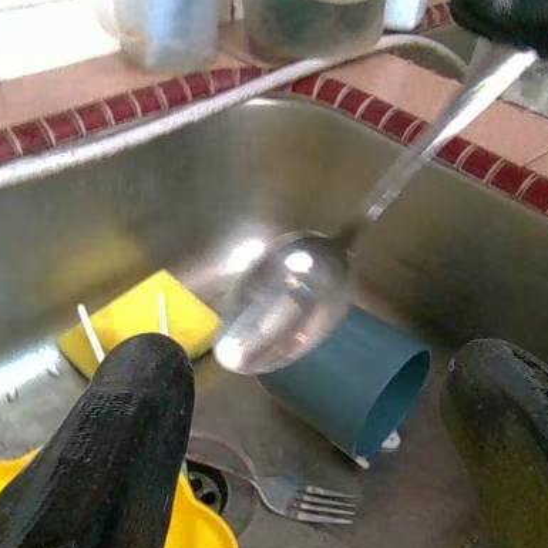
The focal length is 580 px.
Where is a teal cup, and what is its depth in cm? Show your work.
Pixel: (353, 387)
Edges: (311, 424), (387, 323)
Apparent size = √((387 − 311)² + (424 − 323)²) = 126 px
Actual size ≈ 7.6 cm
Depth = focal length × actual size ÷ apparent size = 580 × 7.6 ÷ 126 = 35.0 cm
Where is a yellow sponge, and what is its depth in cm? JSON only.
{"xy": [133, 313], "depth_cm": 40.0}
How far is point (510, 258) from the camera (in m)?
0.332
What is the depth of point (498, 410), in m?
0.085
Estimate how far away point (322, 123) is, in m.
0.387
